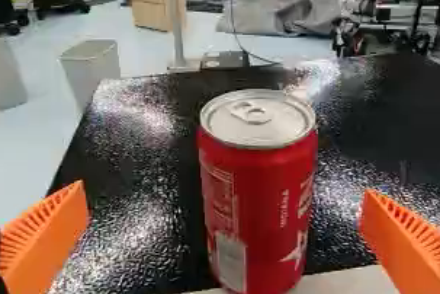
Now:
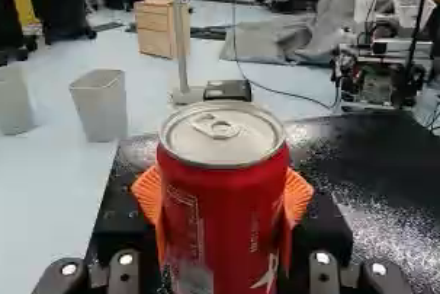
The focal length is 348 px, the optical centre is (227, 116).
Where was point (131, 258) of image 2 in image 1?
moved
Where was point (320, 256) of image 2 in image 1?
moved
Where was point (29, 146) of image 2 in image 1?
[21, 119]
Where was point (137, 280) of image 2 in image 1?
on the gripper
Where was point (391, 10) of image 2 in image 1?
out of view
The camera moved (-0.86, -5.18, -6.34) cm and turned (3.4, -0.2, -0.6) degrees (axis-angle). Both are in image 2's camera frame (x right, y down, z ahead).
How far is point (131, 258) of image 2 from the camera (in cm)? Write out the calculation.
Match in image 1: it moved, so can't triangulate
Estimated depth ≈ 12.4 cm
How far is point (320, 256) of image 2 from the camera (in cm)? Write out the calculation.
Match in image 1: it moved, so can't triangulate
Estimated depth ≈ 12.8 cm
